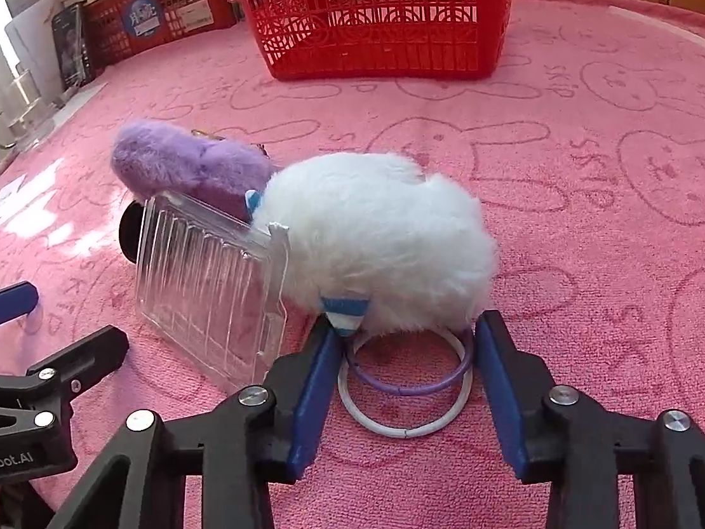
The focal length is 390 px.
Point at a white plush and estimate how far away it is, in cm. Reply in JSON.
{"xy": [394, 236], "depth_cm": 10.8}
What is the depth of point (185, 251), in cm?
12.6
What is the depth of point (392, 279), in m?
0.11
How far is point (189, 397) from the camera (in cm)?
11.8
